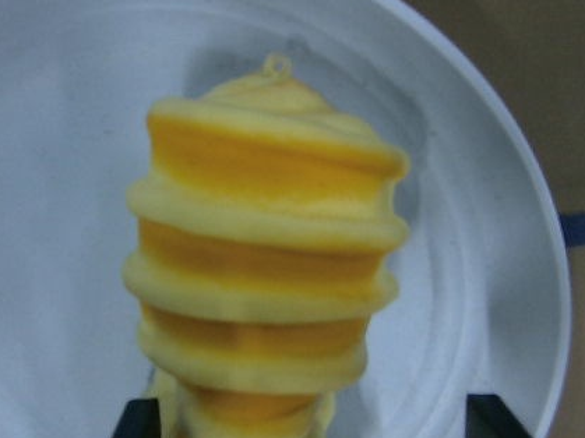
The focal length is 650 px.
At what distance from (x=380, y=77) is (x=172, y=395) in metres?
0.09

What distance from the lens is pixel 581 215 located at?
178 millimetres

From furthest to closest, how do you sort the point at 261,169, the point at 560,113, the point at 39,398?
the point at 39,398, the point at 560,113, the point at 261,169

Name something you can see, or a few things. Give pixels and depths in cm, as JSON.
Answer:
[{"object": "bread", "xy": [260, 260], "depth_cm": 12.8}]

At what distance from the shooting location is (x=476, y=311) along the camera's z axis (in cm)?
17.4

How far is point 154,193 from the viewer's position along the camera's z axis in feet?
0.43

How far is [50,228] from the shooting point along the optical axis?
0.18m

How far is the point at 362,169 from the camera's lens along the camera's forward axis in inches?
5.18

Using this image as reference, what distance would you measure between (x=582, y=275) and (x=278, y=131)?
10.7 cm

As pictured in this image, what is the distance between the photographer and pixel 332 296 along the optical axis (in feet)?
0.44

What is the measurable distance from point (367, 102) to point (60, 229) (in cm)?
9.1

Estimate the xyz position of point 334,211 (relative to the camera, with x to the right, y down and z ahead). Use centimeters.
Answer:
(0.8, -0.2, 13.2)

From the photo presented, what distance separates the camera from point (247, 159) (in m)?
0.13

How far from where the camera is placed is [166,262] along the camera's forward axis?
132 millimetres

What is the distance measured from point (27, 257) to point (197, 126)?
8.4 cm

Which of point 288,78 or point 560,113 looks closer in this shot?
point 288,78

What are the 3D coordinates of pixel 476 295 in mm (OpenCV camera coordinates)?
(48, 20, 173)

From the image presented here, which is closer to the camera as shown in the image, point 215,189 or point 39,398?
point 215,189
